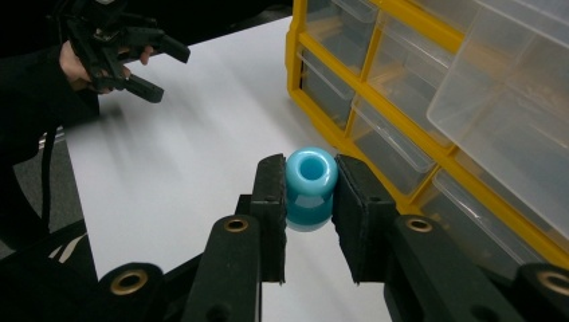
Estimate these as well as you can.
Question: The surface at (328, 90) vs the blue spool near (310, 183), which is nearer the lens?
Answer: The blue spool near (310, 183)

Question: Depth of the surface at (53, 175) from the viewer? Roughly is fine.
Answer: 1110 mm

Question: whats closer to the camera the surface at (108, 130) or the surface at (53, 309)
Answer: The surface at (53, 309)

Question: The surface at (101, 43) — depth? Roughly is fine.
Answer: 332 mm

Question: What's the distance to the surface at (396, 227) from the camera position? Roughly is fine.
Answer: 69 mm

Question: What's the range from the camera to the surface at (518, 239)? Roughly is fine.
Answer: 236 mm

